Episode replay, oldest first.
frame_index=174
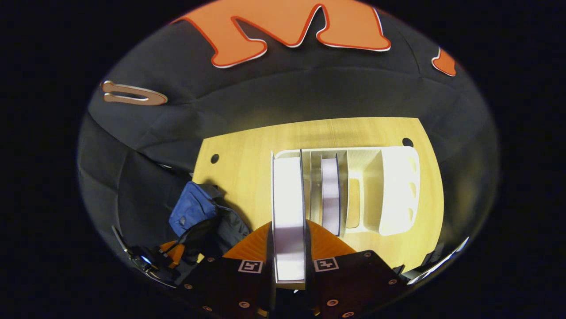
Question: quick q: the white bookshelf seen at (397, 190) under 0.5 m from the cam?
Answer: Yes.

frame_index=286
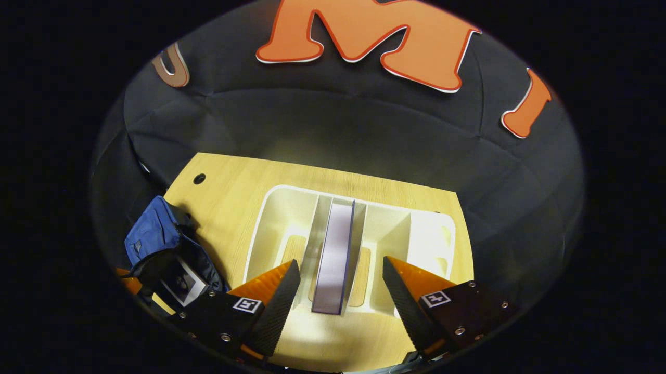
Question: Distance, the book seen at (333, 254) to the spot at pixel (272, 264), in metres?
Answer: 0.25 m.

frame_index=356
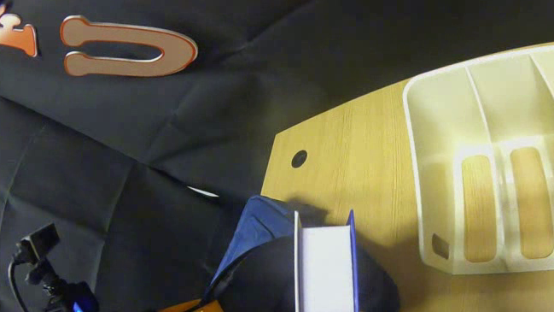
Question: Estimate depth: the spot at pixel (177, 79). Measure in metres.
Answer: 0.63 m.

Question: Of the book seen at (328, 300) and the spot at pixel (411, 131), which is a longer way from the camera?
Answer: The spot at pixel (411, 131).

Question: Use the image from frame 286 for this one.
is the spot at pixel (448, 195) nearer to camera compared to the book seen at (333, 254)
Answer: No.

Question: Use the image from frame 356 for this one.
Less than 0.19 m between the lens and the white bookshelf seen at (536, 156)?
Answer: No.

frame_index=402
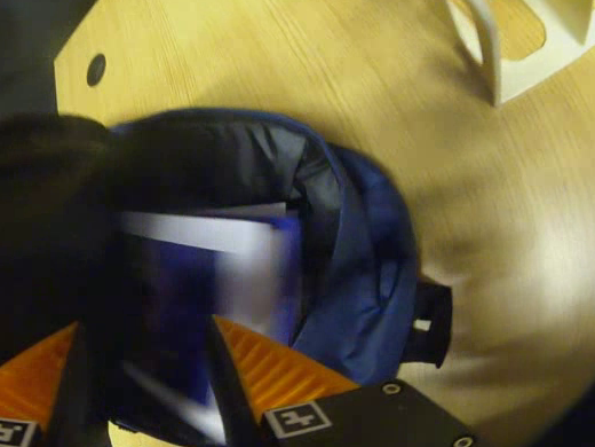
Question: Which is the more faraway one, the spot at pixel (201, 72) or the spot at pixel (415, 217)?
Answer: The spot at pixel (201, 72).

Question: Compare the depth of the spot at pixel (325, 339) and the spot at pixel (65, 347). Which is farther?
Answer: The spot at pixel (325, 339).

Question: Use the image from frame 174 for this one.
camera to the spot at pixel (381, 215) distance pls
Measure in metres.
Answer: 0.25 m.

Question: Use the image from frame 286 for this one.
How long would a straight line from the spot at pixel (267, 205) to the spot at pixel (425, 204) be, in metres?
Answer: 0.48 m.

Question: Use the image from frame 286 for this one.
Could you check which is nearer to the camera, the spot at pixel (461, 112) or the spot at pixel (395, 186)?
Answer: The spot at pixel (461, 112).

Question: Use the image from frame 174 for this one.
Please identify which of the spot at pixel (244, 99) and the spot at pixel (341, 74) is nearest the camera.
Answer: The spot at pixel (341, 74).

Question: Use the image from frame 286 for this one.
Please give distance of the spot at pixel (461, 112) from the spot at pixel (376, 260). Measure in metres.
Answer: 0.43 m.

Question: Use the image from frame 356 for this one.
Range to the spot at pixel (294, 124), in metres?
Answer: 0.84 m.

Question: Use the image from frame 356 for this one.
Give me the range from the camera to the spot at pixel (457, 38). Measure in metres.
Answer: 0.39 m.

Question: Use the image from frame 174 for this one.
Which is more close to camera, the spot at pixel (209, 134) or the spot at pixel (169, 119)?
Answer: The spot at pixel (169, 119).

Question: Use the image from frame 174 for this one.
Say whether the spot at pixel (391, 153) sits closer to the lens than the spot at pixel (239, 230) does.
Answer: Yes.

